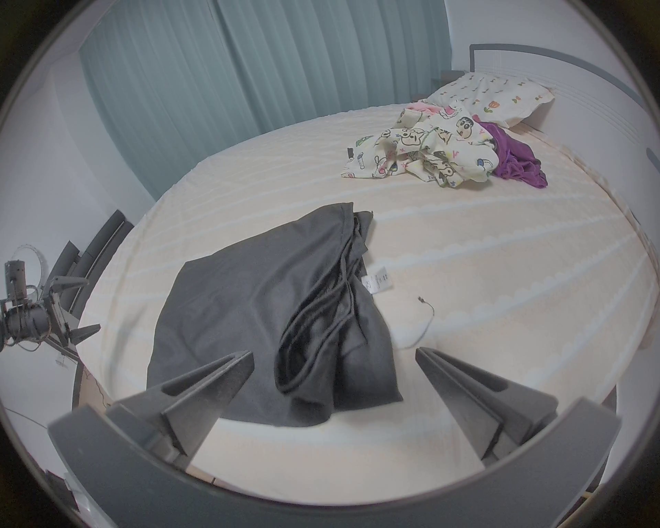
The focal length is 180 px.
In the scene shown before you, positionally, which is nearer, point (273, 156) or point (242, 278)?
point (242, 278)

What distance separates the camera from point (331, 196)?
29.4 cm

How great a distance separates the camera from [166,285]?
0.261m

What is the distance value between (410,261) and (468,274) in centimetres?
6.5

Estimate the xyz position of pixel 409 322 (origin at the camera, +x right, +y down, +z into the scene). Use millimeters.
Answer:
(72, 53, 148)

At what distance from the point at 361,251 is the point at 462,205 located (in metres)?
0.184

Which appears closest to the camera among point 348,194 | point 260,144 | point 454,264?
point 454,264

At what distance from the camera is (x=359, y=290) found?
0.164 metres

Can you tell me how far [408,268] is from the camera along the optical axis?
7.16 inches

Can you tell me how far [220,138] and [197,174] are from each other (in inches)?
30.99

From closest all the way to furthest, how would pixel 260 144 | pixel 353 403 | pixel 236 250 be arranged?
pixel 353 403
pixel 236 250
pixel 260 144

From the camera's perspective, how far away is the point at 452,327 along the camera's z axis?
0.442ft

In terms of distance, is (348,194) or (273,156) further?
(273,156)

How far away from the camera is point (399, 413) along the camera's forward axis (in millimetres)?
105

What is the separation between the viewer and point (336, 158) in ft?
1.298

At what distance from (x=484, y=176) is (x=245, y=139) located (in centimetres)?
170.7

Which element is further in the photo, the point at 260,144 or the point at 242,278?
the point at 260,144

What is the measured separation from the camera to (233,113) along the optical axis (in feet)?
3.510

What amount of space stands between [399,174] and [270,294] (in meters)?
0.299

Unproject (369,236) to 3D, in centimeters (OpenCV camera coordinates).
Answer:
(5.0, -3.5, 22.0)

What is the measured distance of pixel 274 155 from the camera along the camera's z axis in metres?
0.538

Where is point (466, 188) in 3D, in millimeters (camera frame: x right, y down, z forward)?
(232, -128, 241)

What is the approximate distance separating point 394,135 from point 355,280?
268mm
